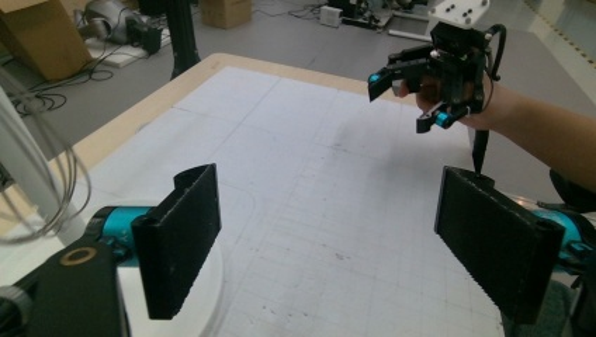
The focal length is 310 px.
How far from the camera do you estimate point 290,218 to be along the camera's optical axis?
0.363m

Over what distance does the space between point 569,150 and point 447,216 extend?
0.438m

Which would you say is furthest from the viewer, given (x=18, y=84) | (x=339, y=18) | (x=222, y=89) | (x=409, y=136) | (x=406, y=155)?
(x=339, y=18)

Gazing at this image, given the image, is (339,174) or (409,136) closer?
(339,174)

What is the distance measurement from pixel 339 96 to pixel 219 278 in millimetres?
430

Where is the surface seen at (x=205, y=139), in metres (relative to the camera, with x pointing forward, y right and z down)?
(0.467, -0.141, -0.044)

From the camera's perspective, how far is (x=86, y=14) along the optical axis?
2.096 meters

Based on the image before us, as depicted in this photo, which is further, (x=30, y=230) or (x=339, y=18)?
(x=339, y=18)

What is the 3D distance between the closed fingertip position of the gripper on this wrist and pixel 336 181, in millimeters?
306

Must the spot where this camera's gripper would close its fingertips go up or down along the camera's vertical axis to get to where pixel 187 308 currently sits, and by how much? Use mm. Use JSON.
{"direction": "down", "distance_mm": 115}

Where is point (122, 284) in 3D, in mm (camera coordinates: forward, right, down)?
(276, -160, 106)

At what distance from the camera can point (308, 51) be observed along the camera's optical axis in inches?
98.29

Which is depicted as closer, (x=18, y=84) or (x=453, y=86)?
(x=453, y=86)

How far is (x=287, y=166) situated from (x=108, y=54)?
2217mm

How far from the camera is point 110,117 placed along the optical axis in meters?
1.604

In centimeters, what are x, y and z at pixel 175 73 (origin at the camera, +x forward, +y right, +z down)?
(145.6, -59.0, -45.6)

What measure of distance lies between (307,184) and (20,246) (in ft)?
1.020

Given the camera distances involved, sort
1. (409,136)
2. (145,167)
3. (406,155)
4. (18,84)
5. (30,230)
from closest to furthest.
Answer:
(30,230)
(145,167)
(406,155)
(409,136)
(18,84)

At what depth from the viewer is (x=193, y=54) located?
1.431 meters

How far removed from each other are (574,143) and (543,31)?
11.811ft

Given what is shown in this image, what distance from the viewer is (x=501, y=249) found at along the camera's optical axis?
0.074 m

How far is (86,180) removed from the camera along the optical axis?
1.235 ft

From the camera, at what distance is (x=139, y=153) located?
0.431m

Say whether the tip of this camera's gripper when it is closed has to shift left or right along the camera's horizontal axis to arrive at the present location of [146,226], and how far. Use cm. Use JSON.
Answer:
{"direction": "left", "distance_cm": 4.1}

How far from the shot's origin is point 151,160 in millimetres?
421

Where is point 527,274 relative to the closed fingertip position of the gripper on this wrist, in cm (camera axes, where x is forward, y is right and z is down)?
(-4.7, 4.1, 1.6)

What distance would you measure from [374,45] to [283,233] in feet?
8.956
